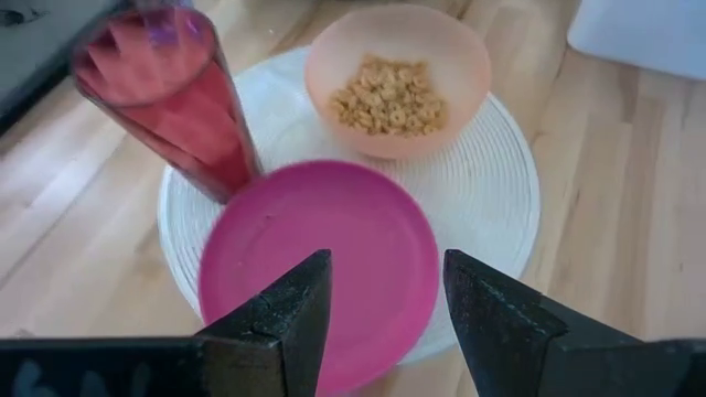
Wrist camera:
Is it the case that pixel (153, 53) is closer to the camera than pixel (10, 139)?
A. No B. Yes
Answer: B
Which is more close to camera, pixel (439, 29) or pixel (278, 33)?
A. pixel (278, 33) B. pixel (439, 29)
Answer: B
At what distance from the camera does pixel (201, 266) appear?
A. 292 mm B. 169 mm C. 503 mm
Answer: A
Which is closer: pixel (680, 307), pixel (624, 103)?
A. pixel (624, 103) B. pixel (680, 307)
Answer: B
